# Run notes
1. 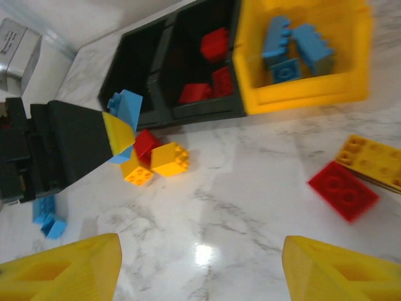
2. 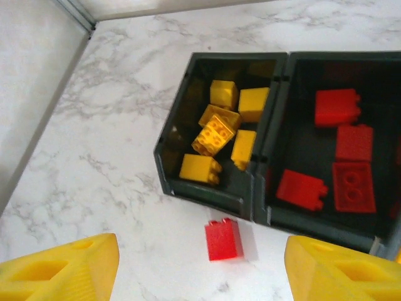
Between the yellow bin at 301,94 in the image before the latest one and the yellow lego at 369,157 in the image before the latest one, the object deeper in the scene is the yellow bin.
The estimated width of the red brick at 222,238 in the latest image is 4 centimeters.
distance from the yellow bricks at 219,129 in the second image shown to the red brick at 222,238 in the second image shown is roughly 13 centimeters
